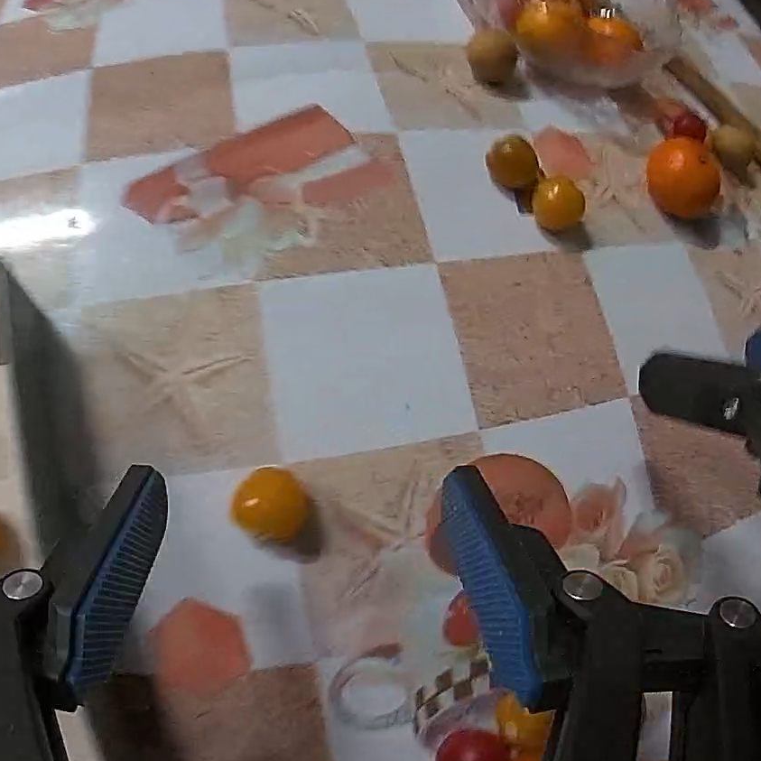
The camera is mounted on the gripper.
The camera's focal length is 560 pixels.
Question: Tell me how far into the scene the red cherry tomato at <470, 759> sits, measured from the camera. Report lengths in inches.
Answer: Approximately 4.8in.

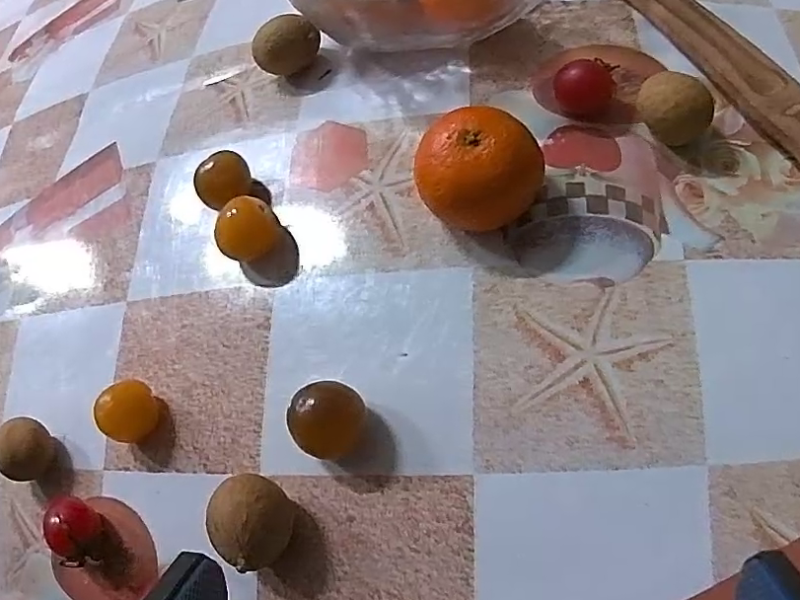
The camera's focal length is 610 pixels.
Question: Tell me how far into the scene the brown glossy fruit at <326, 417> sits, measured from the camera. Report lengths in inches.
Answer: Approximately 6.3in.

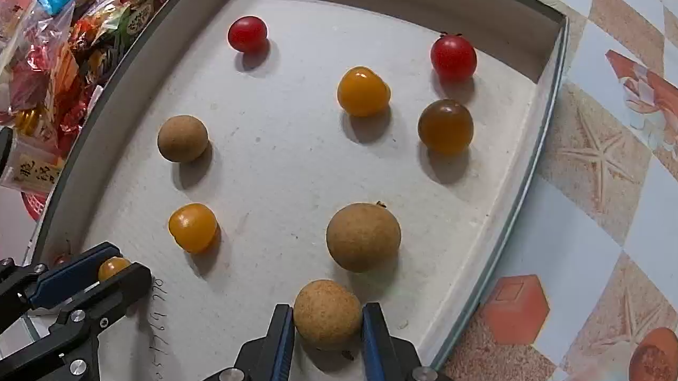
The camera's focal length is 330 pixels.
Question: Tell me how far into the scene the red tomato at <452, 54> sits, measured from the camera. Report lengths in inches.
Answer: Approximately 4.6in.

